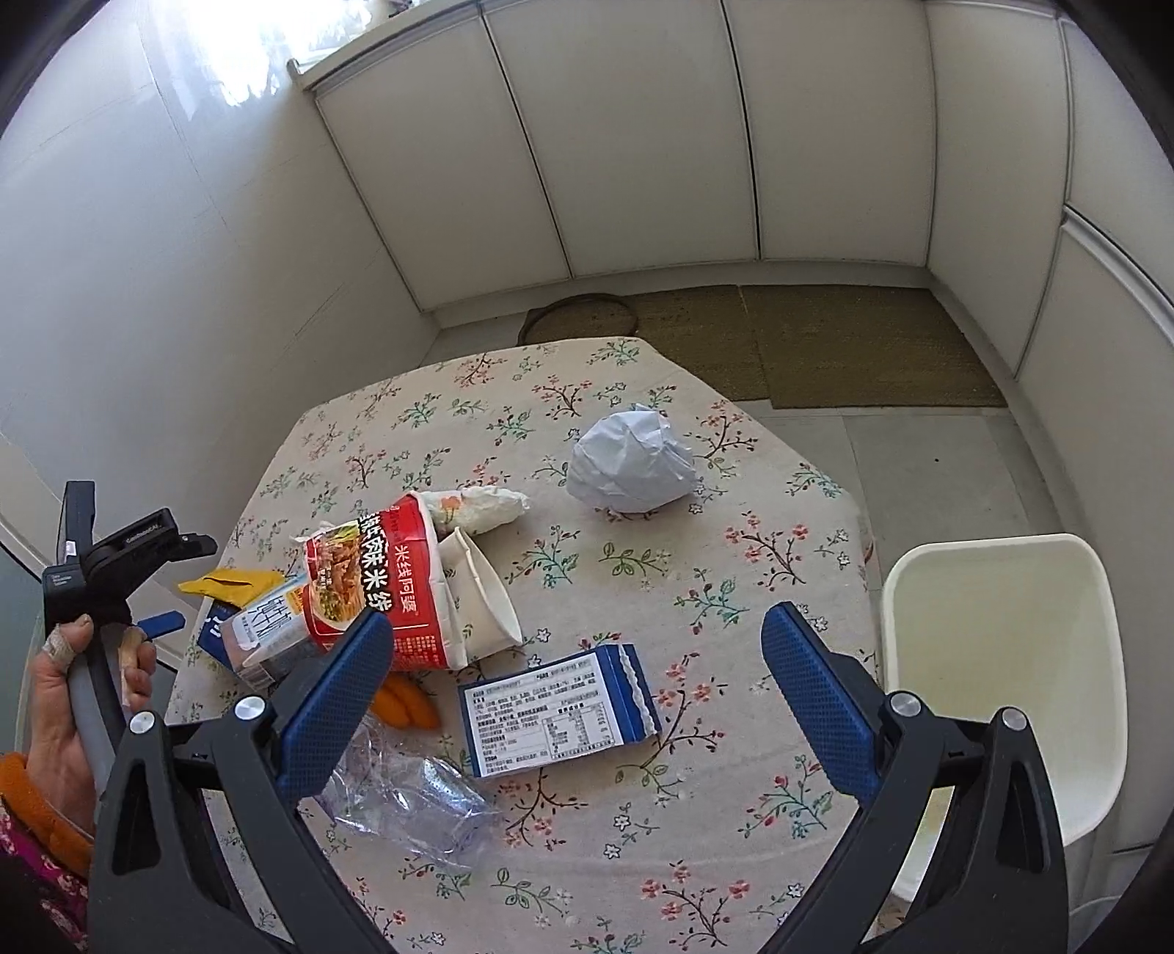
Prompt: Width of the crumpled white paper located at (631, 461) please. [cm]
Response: 7.9cm

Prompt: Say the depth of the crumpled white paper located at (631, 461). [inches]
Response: 10.5in

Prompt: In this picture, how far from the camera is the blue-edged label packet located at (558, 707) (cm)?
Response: 21.9cm

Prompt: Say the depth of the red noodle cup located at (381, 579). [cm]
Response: 22.9cm

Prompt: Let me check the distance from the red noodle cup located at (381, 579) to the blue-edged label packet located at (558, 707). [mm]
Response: 118mm

